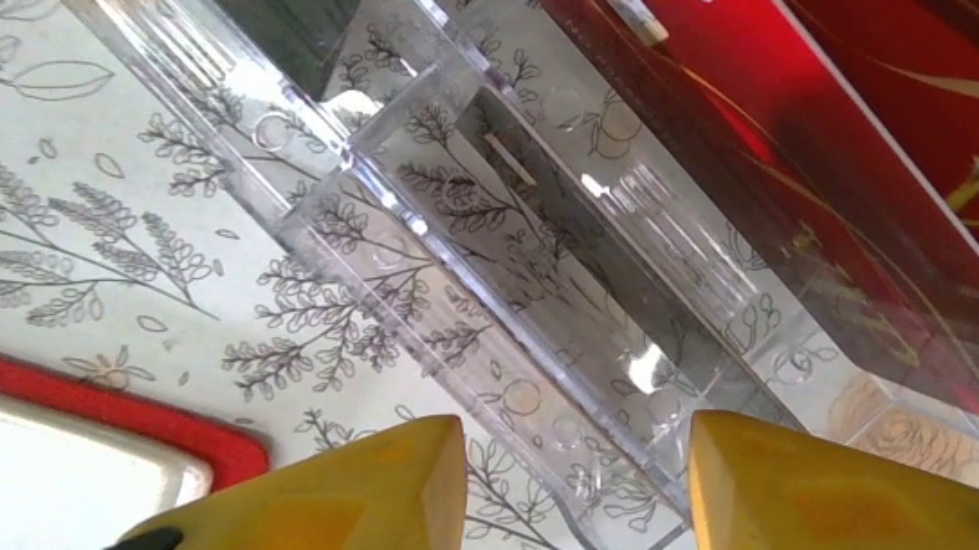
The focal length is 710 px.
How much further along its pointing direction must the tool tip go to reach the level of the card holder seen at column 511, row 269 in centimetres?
Estimated 7.1 centimetres.
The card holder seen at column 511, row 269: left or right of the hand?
Left, no doubt.
